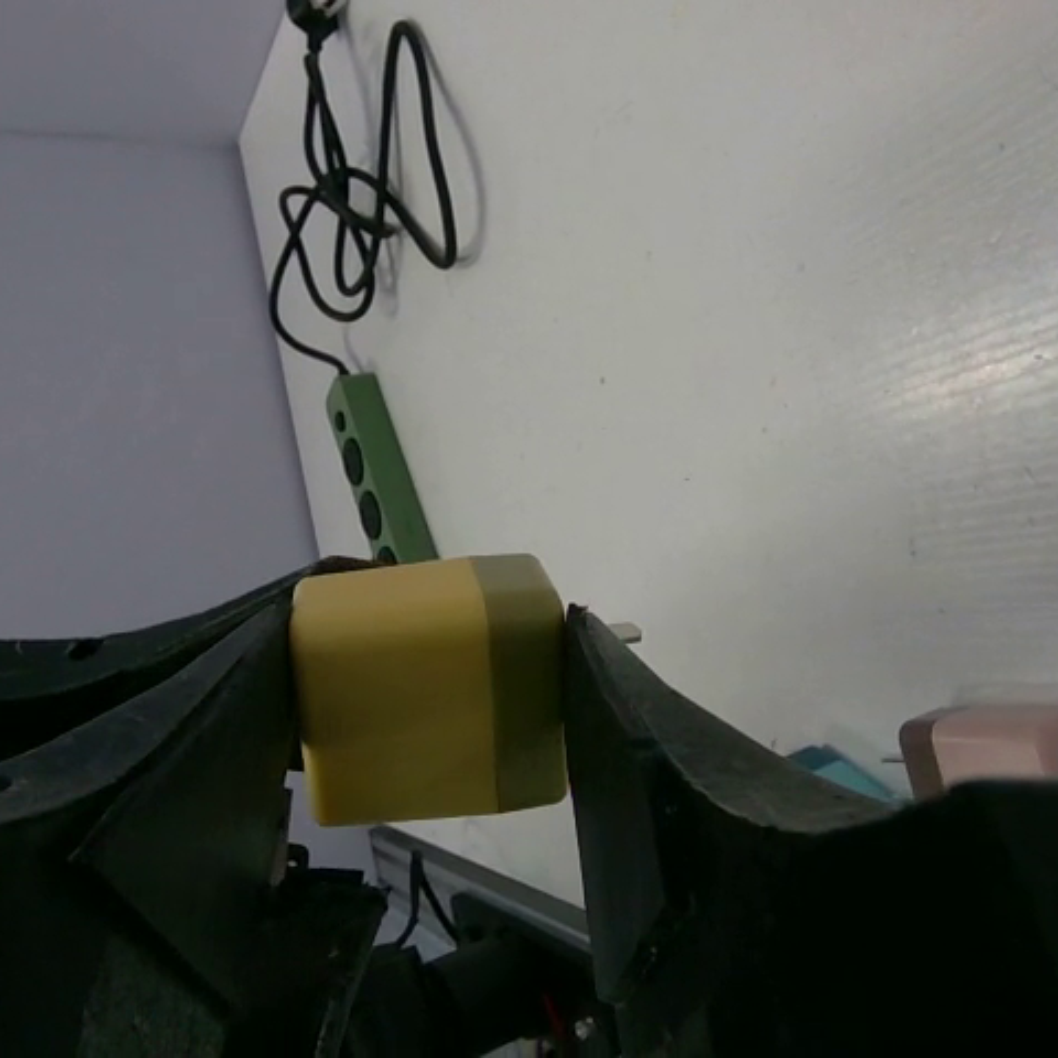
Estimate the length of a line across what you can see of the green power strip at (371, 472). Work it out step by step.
Physical size ≈ 4.5 cm
Edges: (349, 480), (404, 461)
Apparent size = √((404 − 349)² + (480 − 461)²) = 58 px
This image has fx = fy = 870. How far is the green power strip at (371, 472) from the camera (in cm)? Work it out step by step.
Depth = focal length × physical size ÷ apparent size = 870 × 4.5 ÷ 58 = 67.5 cm
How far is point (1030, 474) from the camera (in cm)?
24.4
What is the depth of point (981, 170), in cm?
24.3
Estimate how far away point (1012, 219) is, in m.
0.24
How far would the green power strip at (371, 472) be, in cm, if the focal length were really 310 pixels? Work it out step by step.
Depth = focal length × physical size ÷ apparent size = 310 × 4.5 ÷ 58 = 24.1 cm
